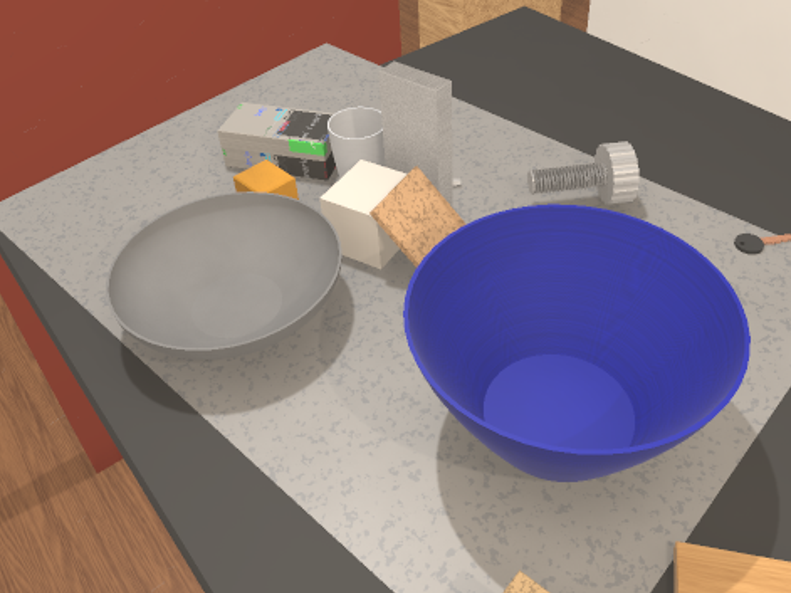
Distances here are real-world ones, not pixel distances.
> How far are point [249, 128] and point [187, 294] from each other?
170 millimeters
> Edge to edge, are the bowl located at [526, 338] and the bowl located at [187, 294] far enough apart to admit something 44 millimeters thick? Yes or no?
yes
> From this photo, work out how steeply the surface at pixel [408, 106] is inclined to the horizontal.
90 deg
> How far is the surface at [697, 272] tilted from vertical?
18 deg
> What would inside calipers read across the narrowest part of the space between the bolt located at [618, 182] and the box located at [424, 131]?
62 millimeters
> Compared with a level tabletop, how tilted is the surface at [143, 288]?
39 deg
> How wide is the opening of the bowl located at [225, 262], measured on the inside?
152 millimeters
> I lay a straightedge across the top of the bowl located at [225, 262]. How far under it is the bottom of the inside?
40 millimeters
